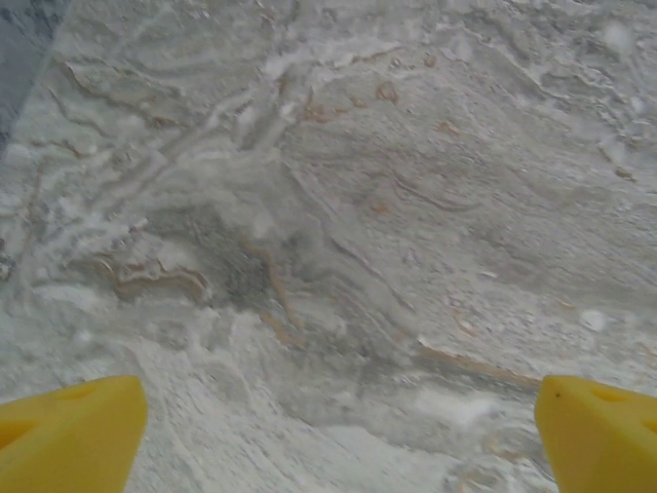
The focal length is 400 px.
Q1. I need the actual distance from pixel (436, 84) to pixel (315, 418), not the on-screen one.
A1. Approx. 20.0 cm

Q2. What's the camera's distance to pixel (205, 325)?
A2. Approx. 21.5 cm

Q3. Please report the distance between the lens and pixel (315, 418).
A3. Approx. 19.7 cm

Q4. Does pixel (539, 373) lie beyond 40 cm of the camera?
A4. No

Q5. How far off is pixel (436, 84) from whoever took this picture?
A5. Approx. 24.2 cm

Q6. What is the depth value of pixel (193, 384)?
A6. Approx. 20.7 cm

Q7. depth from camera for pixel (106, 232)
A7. Approx. 23.6 cm

